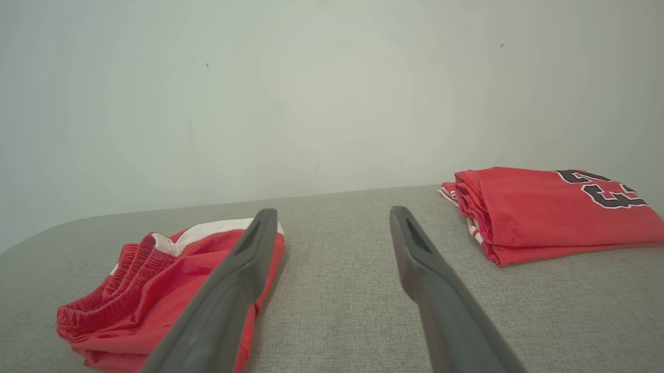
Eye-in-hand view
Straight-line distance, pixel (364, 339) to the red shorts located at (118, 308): 208 mm.
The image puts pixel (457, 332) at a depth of 60 mm.
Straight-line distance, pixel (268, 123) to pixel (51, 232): 438 mm.
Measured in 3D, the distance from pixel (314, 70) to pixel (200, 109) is 269 mm.
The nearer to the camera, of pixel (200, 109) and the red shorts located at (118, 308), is the red shorts located at (118, 308).
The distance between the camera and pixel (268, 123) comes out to 648 mm.
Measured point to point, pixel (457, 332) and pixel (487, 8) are 641 mm apart.
